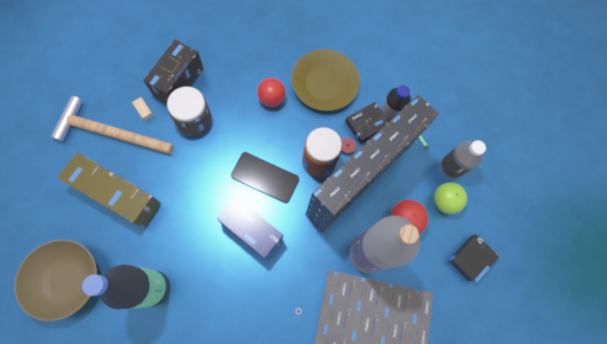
Question: Is it the jar at pixel [189, 111] or pixel [415, 12] that's closer to the camera?
Answer: the jar at pixel [189, 111]

Question: By what amount is the hammer at pixel [102, 129] deeper than the box at pixel [369, 163] (cm)?
Answer: about 18.7 centimeters

Question: Guess how far pixel [446, 173] is from the lens. In cm, please.
Answer: about 99.0 centimeters

Question: How far off is the jar at pixel [189, 111] from the box at pixel [369, 163] (cm)?
Answer: about 42.3 centimeters

Question: Find out if pixel [379, 250] is farther than 100 centimeters from the camera
Yes or no?
Answer: no

Question: Based on this photo, what's the distance between pixel [260, 97] and pixel [321, 337] (cm)?
Answer: about 56.6 centimeters

